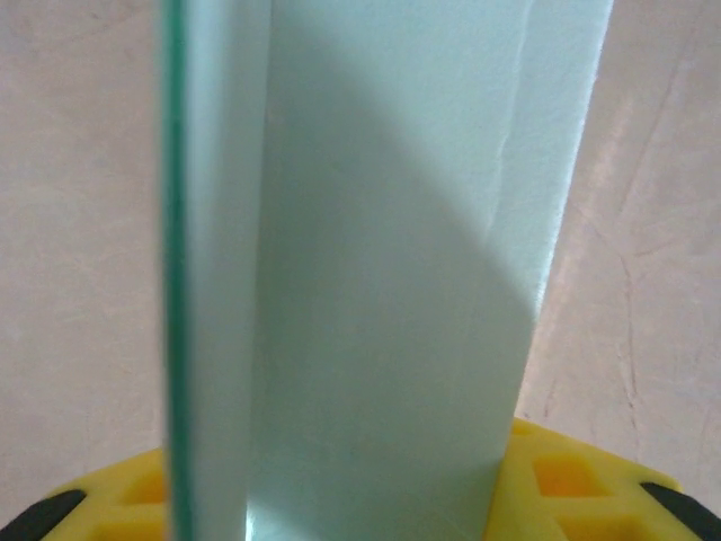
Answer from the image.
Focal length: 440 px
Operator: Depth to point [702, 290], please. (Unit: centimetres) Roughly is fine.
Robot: 17 cm.
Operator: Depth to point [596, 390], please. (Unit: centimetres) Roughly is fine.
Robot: 17 cm.
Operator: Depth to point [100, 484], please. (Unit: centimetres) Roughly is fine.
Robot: 6 cm.
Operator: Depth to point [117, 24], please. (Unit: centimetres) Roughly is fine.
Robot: 17 cm.
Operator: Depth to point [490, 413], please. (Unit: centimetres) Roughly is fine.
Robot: 6 cm.
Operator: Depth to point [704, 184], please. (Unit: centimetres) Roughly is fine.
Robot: 16 cm.
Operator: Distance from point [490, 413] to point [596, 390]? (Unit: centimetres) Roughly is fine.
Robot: 13 cm.
